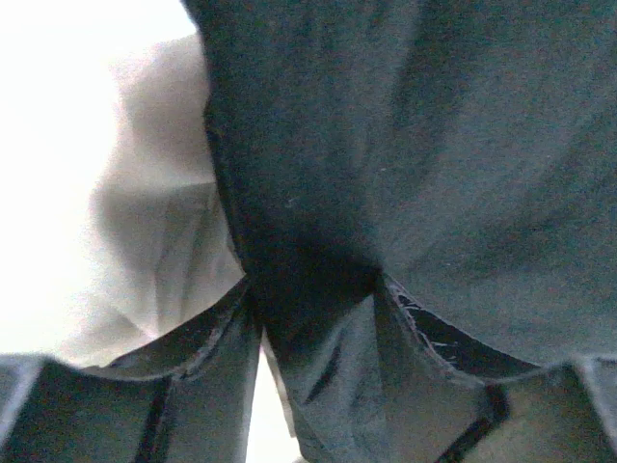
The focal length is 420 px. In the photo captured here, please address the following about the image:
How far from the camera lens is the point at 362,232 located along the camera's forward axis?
0.13 meters

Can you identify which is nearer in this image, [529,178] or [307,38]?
[307,38]

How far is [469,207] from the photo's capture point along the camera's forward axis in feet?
0.46

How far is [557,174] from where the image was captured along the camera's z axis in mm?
149

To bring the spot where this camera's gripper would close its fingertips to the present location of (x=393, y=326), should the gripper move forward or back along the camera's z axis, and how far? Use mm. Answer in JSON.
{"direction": "back", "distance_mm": 56}

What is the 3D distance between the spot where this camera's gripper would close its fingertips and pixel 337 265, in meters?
0.02

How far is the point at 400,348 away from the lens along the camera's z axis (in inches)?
3.17

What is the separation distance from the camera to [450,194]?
0.437 ft

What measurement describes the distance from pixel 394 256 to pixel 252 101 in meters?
0.07

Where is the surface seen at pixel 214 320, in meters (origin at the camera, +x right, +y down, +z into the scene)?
(-0.022, 0.021, 0.098)

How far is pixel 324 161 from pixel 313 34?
3.1 cm

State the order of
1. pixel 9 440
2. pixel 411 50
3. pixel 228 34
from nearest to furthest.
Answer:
pixel 9 440, pixel 228 34, pixel 411 50

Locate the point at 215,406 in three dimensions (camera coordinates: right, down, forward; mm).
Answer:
(-15, 28, 66)

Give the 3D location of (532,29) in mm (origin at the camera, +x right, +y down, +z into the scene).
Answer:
(63, -57, 113)

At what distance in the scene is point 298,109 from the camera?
0.10 meters

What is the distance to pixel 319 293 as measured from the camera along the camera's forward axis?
0.438 feet

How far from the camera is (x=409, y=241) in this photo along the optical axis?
138mm

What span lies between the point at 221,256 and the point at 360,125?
54mm

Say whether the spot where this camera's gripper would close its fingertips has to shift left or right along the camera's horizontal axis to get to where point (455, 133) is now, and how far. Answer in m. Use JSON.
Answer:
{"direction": "right", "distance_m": 0.040}

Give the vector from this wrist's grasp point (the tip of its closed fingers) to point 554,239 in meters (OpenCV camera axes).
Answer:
(0.097, -0.015, 0.016)

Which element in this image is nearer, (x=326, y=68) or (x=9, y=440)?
(x=9, y=440)

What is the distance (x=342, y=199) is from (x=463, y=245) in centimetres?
5.7

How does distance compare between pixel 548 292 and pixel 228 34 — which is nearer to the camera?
pixel 228 34

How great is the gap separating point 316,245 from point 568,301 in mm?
125

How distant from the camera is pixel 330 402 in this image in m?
0.16

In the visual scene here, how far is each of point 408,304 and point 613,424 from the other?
0.256 feet

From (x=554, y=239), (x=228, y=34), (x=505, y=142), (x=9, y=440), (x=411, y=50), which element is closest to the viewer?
(x=9, y=440)
